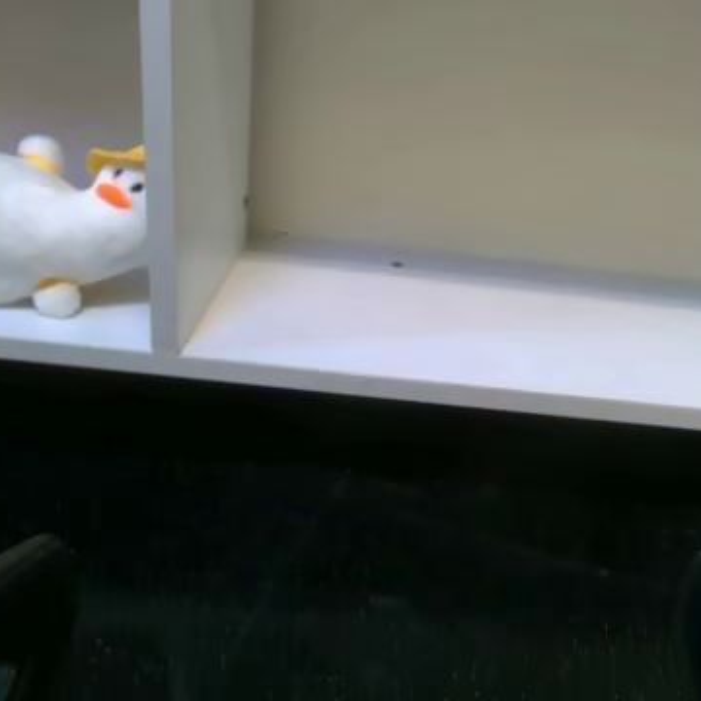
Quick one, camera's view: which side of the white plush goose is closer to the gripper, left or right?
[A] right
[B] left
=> A
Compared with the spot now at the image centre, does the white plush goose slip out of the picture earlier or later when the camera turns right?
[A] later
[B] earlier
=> B
